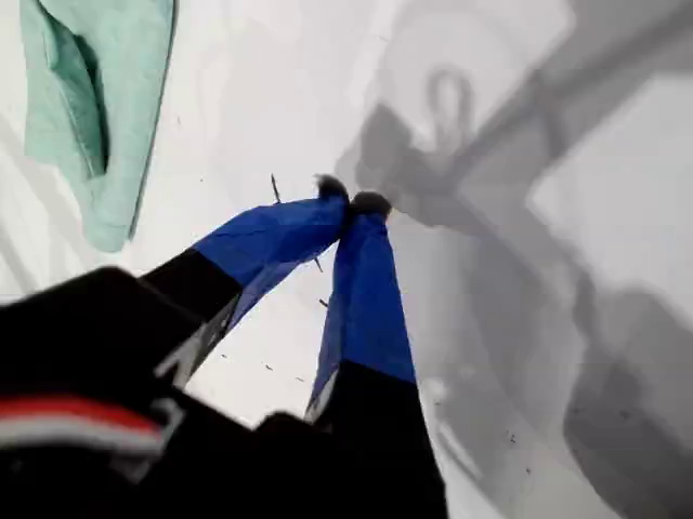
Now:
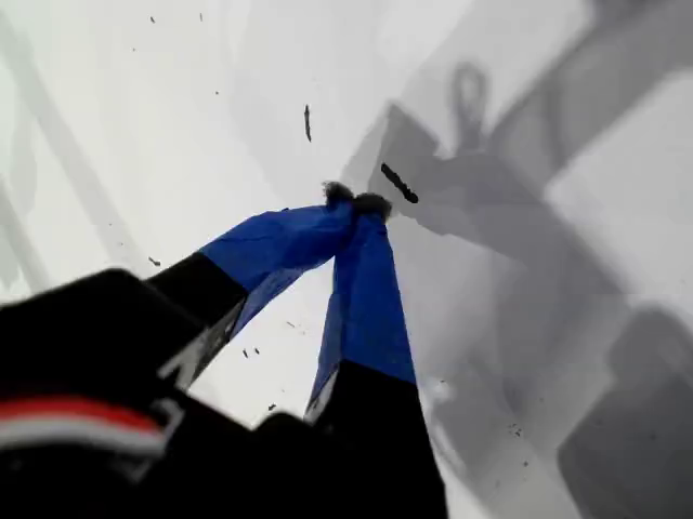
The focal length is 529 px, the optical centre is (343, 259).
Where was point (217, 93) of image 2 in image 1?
[202, 180]
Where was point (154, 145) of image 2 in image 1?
[161, 239]
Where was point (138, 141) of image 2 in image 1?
[148, 239]
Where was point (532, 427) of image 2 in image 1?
[521, 429]
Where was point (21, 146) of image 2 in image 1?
[58, 270]
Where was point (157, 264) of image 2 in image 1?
hidden
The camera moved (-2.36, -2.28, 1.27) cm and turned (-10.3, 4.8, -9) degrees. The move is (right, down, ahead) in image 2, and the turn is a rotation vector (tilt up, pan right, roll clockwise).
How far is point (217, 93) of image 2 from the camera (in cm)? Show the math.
In image 1: (202, 180)
Lens distortion: small
Corrected for the turn = (202, 180) rotated by (10.3, -4.8, 9) degrees = (168, 49)
Disparity in x = 168 - 217 = -49 px
Pixels from centre = 168 - 343 = -175 px
Depth = (focal length · move right - pixels from centre · move ahead) / disparity = (529 · (-2.36) - (-175) · 1.27) / (-49) = (-1248.44 - (-222.25)) / (-49) = -1026.19 / (-49) = 20.9 cm
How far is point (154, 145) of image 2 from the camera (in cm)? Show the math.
In image 1: (161, 239)
Lens distortion: small
Corrected for the turn = (161, 239) rotated by (10.3, -4.8, 9) degrees = (117, 106)
Disparity in y = 106 - 145 = -39 px
Pixels from centre = 106 - 259 = -153 px
Depth = (focal length · move down - pixels from centre · move ahead) / disparity = (529 · (-2.28) - (-153) · 1.27) / (-39) = (-1206.12 - (-194.31)) / (-39) = -1011.81 / (-39) = 25.9 cm
